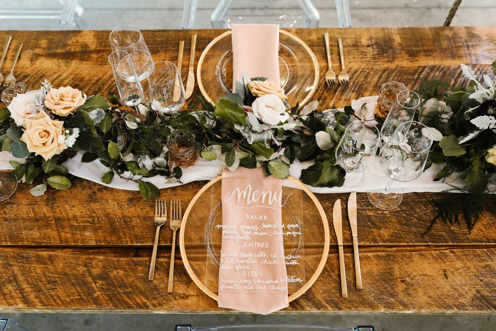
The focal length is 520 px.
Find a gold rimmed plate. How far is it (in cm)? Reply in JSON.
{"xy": [289, 68], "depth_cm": 133.3}
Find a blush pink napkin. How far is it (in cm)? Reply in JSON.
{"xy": [231, 245], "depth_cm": 111.6}
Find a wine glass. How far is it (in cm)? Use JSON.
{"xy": [402, 161], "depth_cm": 109.9}
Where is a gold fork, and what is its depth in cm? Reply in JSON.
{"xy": [174, 228], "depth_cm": 114.7}
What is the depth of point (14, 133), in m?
1.11
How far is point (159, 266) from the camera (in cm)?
111.5
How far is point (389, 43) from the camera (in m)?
1.39
